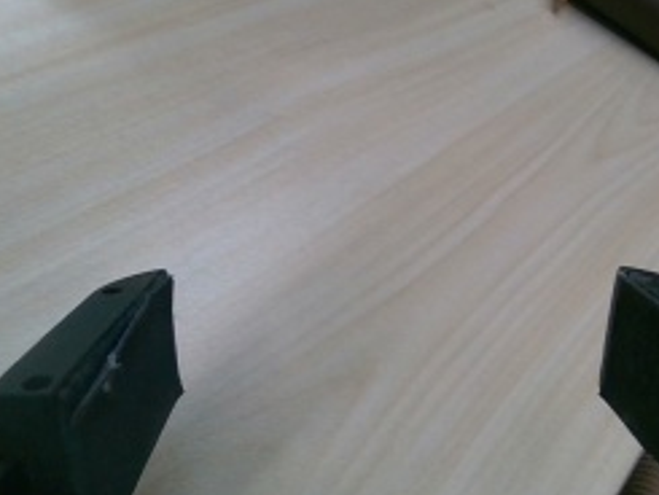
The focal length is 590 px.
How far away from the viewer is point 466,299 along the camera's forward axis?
0.567ft

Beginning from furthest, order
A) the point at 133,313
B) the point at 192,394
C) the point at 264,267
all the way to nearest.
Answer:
1. the point at 264,267
2. the point at 192,394
3. the point at 133,313

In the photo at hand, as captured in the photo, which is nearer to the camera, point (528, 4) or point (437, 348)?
point (437, 348)

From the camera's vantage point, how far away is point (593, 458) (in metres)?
0.160

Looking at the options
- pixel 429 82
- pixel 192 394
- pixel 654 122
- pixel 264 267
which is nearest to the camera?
pixel 192 394

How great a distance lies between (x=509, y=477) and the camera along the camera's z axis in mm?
149

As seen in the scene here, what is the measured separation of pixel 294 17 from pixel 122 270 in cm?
11.6

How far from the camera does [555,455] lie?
157 mm

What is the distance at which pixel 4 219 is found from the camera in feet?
0.455

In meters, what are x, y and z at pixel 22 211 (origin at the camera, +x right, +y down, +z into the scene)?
(-0.074, -0.009, 0.141)

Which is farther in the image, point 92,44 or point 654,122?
point 654,122

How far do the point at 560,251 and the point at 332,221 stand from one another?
8.2cm

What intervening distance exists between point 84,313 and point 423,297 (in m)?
0.106

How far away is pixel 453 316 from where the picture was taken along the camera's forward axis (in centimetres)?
16.9

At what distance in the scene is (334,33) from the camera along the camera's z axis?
212 millimetres

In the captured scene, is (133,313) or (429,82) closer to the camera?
(133,313)

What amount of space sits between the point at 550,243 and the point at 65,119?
0.154 m

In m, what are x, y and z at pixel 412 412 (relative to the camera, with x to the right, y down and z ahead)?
(0.022, 0.043, 0.149)

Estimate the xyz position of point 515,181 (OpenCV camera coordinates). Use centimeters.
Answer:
(6.5, -2.3, 20.5)

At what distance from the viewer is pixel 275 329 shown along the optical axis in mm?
148

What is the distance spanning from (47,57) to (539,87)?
180 millimetres

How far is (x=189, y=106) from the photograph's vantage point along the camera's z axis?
0.174m

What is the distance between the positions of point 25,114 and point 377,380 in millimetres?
116
